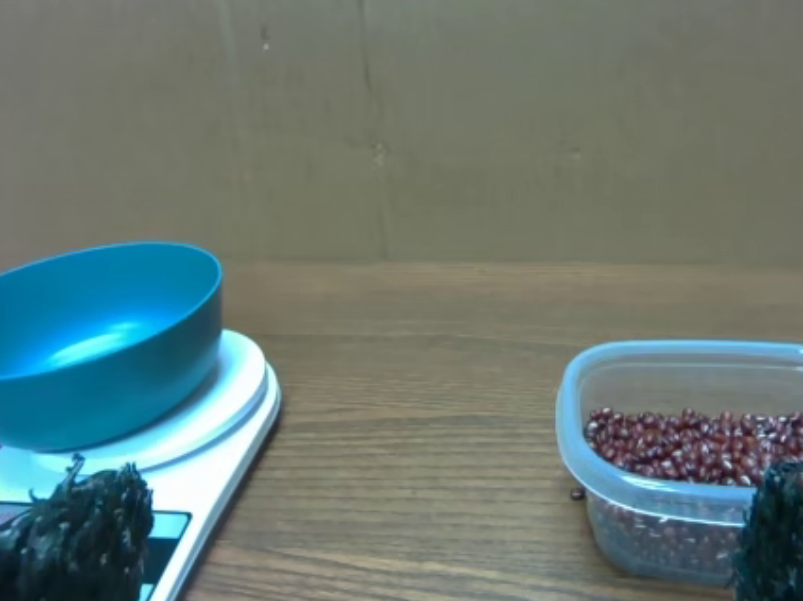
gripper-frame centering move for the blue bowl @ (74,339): Left by 26.6 centimetres, down by 14.4 centimetres.
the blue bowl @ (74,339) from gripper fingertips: 42.3 centimetres.
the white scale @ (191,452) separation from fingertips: 30.0 centimetres.
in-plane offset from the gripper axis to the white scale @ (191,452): Left by 15.0 centimetres, down by 16.3 centimetres.
